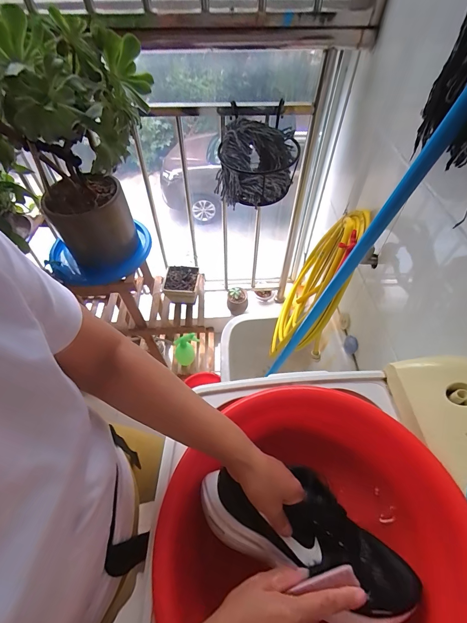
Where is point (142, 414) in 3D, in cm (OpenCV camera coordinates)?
(-11.2, 12.6, 36.9)

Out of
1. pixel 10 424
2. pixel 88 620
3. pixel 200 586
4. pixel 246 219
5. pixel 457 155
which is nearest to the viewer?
pixel 10 424

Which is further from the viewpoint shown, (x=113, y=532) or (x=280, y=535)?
(x=280, y=535)

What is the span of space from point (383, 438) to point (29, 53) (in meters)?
0.88

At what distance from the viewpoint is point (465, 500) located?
13.98 inches

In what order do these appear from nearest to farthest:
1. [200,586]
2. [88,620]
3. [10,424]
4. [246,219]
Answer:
[10,424], [88,620], [200,586], [246,219]

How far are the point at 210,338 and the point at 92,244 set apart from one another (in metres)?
0.74

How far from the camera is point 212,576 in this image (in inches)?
15.66

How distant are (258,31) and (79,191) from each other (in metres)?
0.59

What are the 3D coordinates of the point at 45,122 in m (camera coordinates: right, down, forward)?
(-0.332, -0.332, 0.528)

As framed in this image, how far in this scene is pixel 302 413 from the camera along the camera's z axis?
1.528ft

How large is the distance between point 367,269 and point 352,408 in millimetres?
463

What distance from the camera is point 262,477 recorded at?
35.0cm

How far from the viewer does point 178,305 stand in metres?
1.07

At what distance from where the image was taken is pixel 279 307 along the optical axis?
143.5cm

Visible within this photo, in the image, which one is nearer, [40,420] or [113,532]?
[40,420]

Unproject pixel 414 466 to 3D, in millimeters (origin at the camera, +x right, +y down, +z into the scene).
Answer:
(236, 202, 392)

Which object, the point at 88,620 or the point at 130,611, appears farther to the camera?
the point at 130,611

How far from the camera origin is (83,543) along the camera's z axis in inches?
10.92

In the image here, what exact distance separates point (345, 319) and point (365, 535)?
61.5 cm

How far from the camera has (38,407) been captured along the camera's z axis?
0.22 meters

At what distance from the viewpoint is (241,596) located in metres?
0.32

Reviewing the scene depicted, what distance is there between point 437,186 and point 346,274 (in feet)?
0.71
